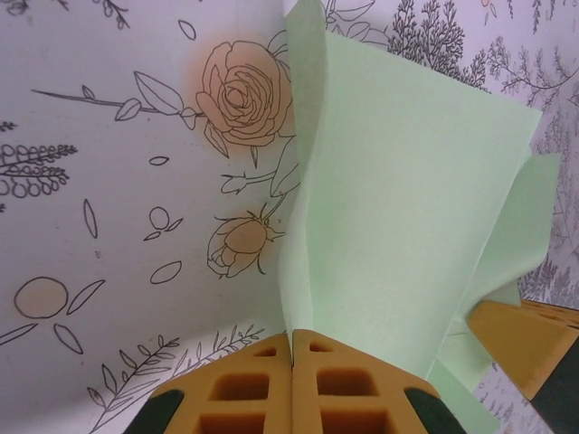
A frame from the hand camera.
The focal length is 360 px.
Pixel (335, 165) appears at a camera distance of 11.0 cm.
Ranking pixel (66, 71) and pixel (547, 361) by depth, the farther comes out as pixel (547, 361).
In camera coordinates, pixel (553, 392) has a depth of 14.5 cm.
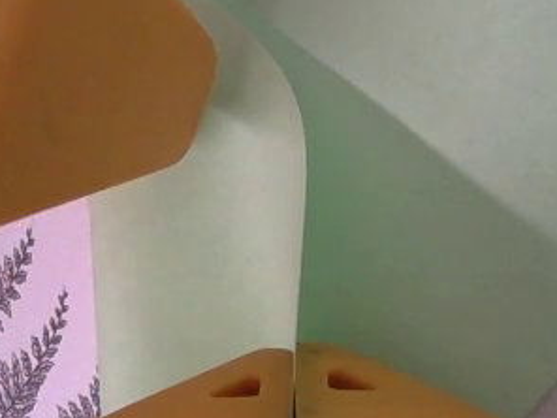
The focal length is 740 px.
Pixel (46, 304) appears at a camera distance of 12.5 cm.
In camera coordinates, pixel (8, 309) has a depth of 13.0 cm.
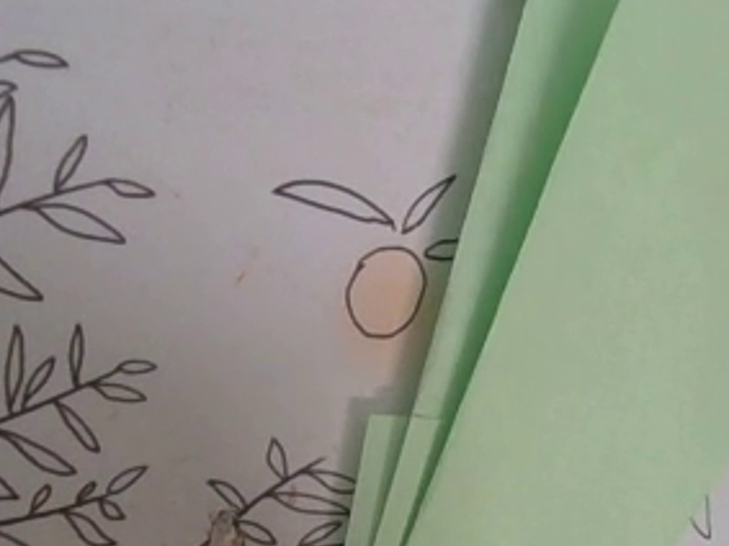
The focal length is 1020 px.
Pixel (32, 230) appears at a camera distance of 6.9 cm.
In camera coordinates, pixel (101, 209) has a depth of 7.2 cm.
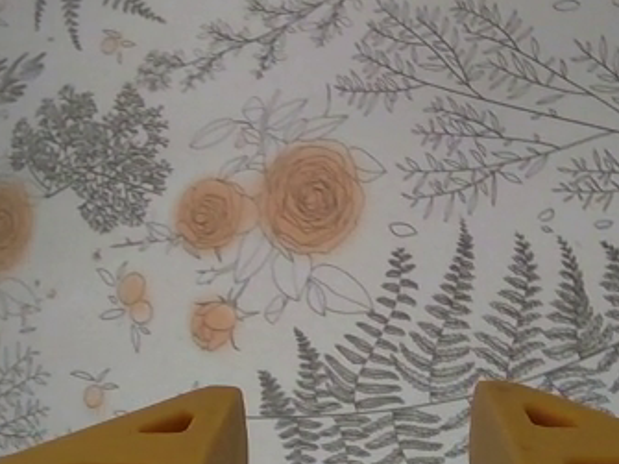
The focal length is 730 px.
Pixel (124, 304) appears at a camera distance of 28.4 cm.
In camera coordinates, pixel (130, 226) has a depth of 28.7 cm.
